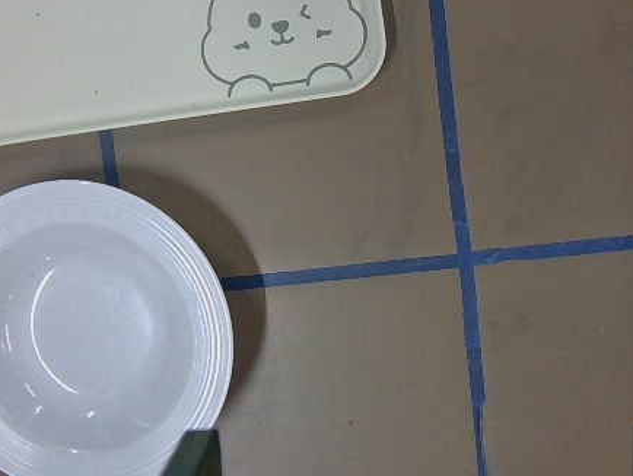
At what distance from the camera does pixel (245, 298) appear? 50.0 centimeters from the camera.
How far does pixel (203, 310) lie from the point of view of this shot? It's 47.7 centimeters away.
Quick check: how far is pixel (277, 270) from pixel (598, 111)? Estimated: 24.8 centimeters.
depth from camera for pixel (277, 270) It's roughly 49.3 centimeters from the lens.
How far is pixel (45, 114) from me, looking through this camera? Roughly 49.9 centimeters from the viewpoint.
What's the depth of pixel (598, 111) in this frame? About 44.0 centimeters.
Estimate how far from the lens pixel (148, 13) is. Roughly 47.6 centimeters.
